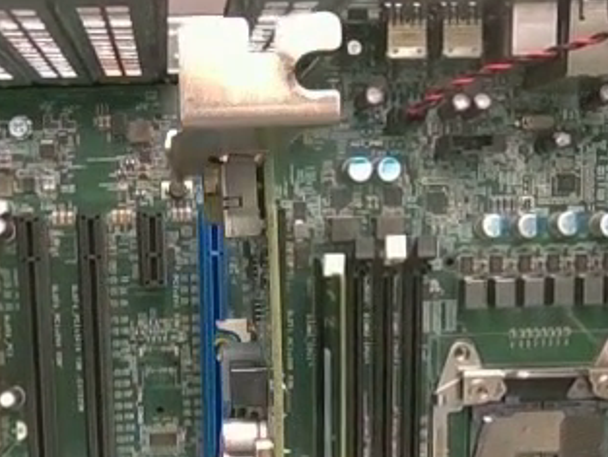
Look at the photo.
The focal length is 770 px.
Operator: How far away does the green motherboard located at column 115, row 323 sit from the point where this was shot in m?
Robot: 0.258 m
Operator: How far away does the spot at column 70, row 372 sit from the point where this was shot in m?
Robot: 0.255 m
Operator: How far away does the spot at column 348, row 265 sit from the point where this was shot in m?
Robot: 0.264 m
Operator: How far away does the spot at column 68, row 129 sit from the point where this was shot in m?
Robot: 0.256 m
Operator: How far away does the spot at column 564, row 271 sit from the point where this was shot in m?
Robot: 0.285 m
Operator: How far away does the spot at column 451, row 26 sit from the point where this was shot in m?
Robot: 0.261 m
